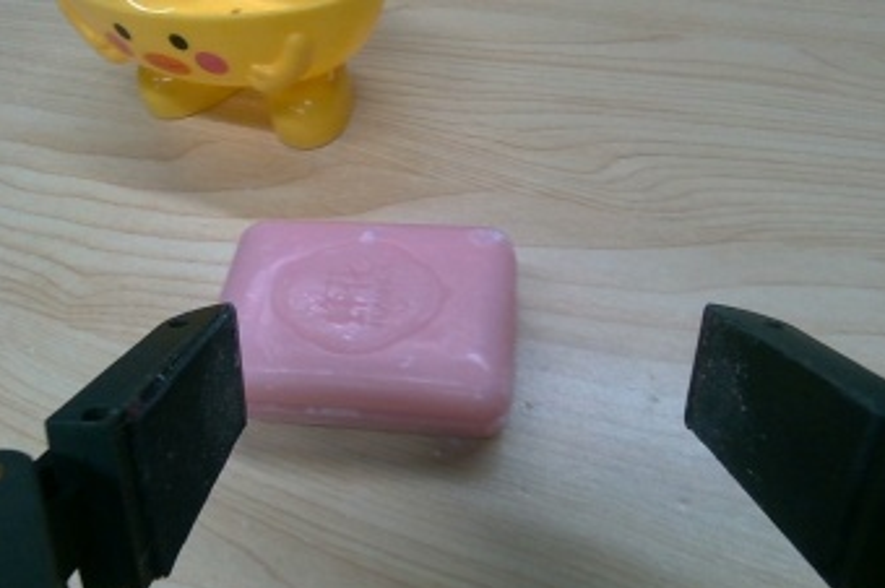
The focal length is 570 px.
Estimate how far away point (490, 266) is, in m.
0.143
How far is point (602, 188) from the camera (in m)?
0.188
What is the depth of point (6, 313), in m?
0.183
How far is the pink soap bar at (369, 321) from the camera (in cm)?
14.8
